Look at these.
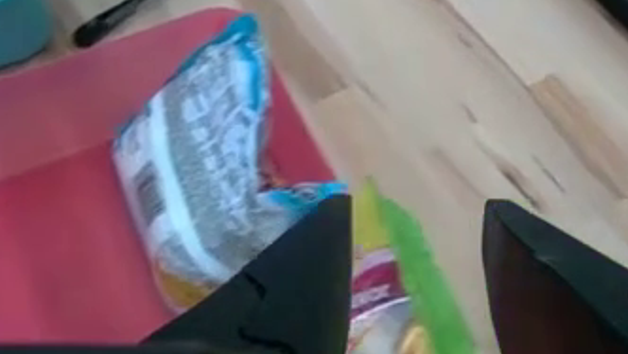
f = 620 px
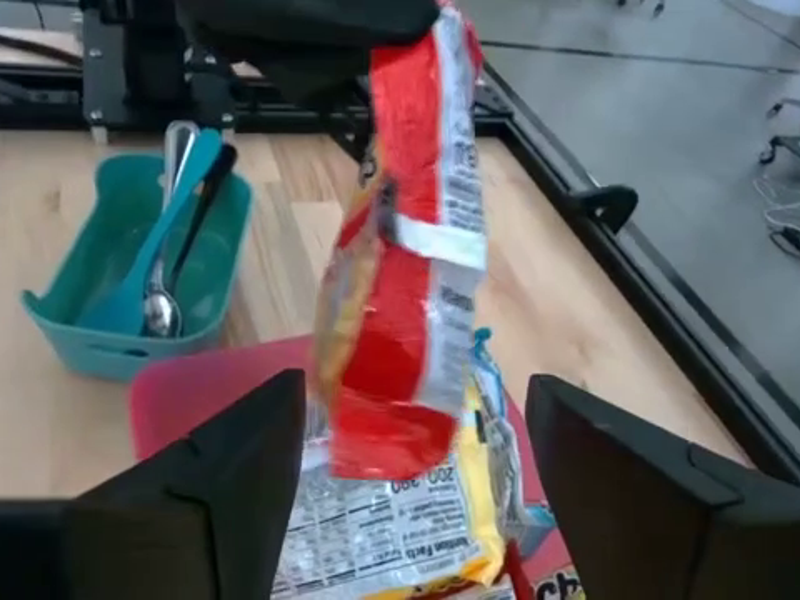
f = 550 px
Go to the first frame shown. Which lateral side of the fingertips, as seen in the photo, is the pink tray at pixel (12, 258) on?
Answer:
left
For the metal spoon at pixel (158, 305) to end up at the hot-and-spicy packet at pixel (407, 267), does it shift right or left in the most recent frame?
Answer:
right
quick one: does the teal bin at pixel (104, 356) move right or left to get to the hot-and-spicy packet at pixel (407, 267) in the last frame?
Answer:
right
